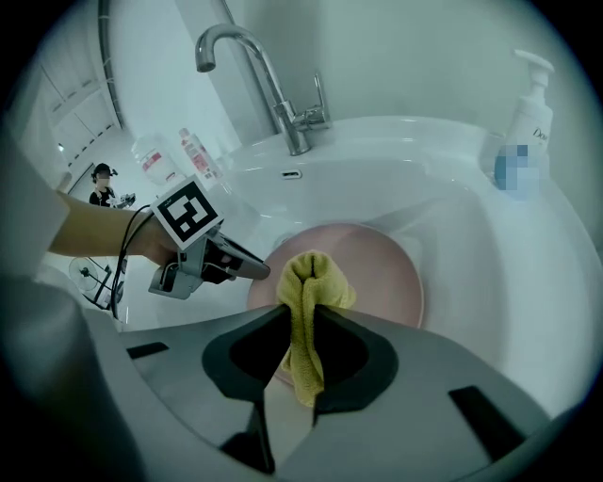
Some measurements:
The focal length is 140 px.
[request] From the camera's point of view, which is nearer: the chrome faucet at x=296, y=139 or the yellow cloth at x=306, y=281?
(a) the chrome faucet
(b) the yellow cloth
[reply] b
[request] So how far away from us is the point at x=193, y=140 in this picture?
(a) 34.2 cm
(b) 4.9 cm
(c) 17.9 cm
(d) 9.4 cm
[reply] a
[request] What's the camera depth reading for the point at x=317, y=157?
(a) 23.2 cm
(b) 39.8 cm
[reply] a
